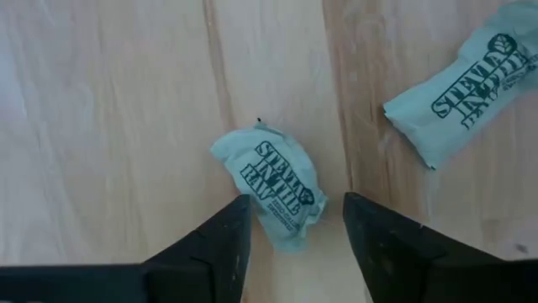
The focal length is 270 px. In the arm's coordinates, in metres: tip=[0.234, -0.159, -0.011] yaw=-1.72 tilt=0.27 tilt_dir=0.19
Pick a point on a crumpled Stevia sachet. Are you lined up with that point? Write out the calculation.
Crumpled Stevia sachet: at (273, 183)
Spot straight below the gripper: (296, 202)
Offset right in the image ≈ -0.008 m
Offset up in the image ≈ 0.009 m
Image right, in the arm's axes = (cos(yaw), sin(yaw)) = (cos(-1.72), sin(-1.72)) = (-0.149, -0.989)
Image up, in the arm's axes = (-sin(yaw), cos(yaw)) = (0.989, -0.149)
Move = offset right × image right + offset up × image up = -0.008 × (-0.149, -0.989) + 0.009 × (0.989, -0.149) = (0.010, 0.007) m
Goal = tip + move = (0.234, -0.159) + (0.010, 0.007) = (0.244, -0.152) m
Distance to move = √(0.010² + 0.007²) = 0.012 m
Lined up (within 0.02 m)? 0.012 < 0.02, so yes
